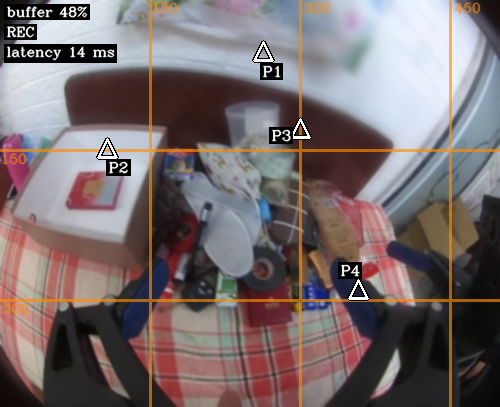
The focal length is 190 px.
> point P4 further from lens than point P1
no
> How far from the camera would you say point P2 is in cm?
About 33.8 cm.
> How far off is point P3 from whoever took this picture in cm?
I'd say 39.9 cm.
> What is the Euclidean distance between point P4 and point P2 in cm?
Estimated: 49.4 cm.
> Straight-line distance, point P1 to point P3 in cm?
My estimate is 19.1 cm.
